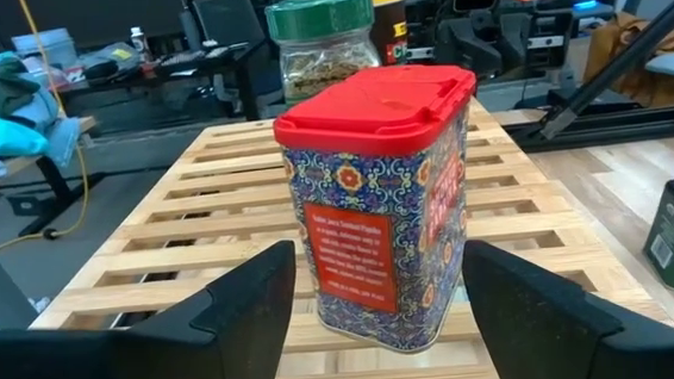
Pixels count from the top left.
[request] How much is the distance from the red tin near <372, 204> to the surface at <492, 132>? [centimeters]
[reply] 21.1
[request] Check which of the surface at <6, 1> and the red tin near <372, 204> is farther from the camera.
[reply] surface at <6, 1>
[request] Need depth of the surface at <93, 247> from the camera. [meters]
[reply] 1.977
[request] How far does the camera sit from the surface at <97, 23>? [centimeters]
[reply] 263.1
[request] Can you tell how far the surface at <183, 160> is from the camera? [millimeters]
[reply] 313
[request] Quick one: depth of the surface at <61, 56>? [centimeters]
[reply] 216.4
